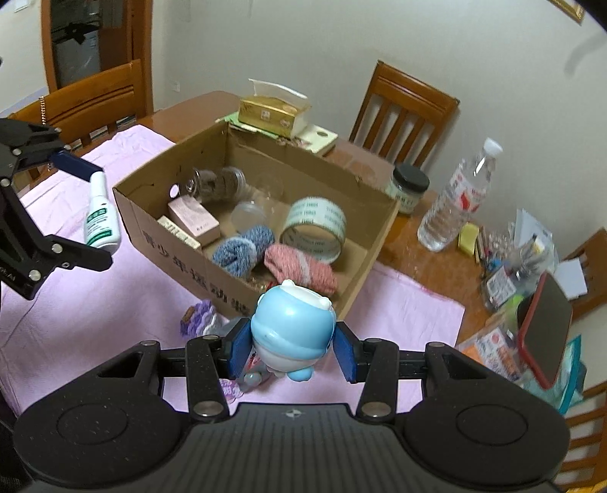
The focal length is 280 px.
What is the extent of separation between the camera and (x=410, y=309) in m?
0.38

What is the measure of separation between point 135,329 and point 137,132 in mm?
463

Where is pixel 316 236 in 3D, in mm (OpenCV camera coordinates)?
(20, -15, 421)

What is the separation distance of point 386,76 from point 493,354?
1.13 metres

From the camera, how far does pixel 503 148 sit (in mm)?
939

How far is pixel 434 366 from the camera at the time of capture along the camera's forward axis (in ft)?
0.24

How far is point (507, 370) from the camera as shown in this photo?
246 millimetres

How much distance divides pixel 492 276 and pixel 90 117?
95.0 cm

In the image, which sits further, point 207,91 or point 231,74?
point 207,91

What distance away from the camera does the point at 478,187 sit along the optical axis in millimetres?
366

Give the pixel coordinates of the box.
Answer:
(181, 236)

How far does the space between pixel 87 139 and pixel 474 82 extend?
1.34 meters

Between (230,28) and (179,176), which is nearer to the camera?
(179,176)

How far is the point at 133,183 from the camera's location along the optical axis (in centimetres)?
29.6

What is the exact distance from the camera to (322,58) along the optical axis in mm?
1135

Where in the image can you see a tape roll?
(314, 228)

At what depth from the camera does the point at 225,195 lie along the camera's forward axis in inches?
15.61

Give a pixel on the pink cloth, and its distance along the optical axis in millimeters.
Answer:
(111,304), 286 millimeters

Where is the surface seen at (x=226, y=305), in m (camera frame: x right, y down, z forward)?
(-0.080, 0.061, 0.284)

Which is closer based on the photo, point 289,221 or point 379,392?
point 379,392
